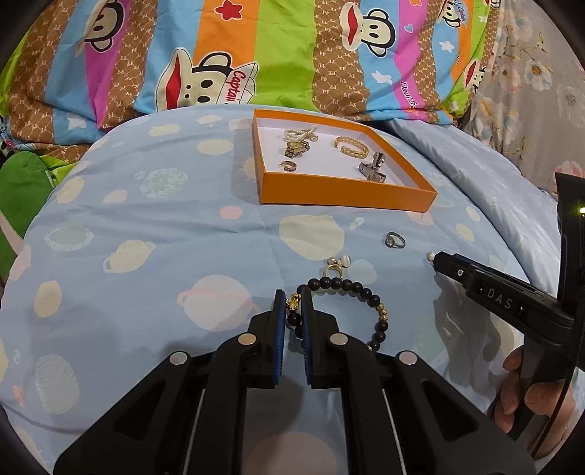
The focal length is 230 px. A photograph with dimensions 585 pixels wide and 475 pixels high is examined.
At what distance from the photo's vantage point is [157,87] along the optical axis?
0.321m

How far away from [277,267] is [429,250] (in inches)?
6.15

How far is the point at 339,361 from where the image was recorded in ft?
0.222

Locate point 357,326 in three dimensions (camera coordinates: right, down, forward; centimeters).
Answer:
(4.3, 5.9, 13.5)

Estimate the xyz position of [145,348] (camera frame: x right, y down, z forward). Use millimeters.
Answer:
(-85, 64, 98)

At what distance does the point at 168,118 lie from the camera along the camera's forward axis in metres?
0.319

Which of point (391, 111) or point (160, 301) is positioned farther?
point (391, 111)

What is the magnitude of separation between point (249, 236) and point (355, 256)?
86 mm

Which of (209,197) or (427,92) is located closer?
(209,197)

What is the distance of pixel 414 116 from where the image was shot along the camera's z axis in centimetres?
52.0

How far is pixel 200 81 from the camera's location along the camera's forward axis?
351 millimetres

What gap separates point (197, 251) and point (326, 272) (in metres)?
0.095

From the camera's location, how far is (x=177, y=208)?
0.177 m

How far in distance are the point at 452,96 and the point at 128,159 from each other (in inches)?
45.88

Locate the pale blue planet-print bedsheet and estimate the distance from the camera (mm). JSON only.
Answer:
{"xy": [146, 227], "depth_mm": 157}

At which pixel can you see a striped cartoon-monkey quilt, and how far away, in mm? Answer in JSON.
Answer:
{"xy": [255, 54], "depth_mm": 367}

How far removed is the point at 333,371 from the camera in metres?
0.063

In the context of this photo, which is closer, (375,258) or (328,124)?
(375,258)

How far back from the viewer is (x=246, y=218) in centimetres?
18.4
